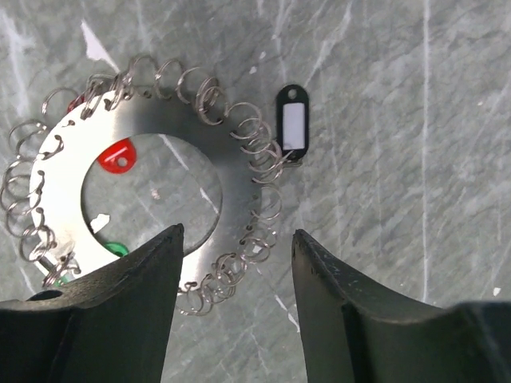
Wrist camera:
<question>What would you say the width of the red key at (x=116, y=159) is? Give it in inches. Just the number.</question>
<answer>0.9</answer>
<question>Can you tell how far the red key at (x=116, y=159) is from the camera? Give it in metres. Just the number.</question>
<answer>0.208</answer>
